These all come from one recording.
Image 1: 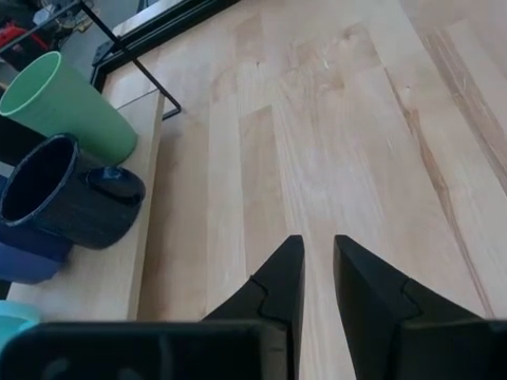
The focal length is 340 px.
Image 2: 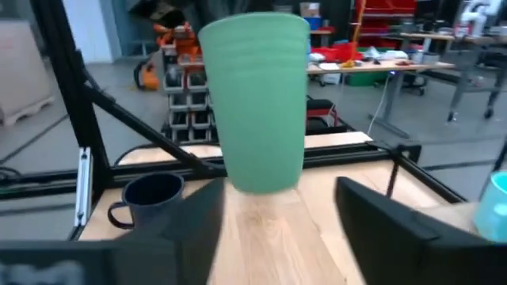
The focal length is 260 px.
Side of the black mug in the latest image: left.
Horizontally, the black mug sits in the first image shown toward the left.
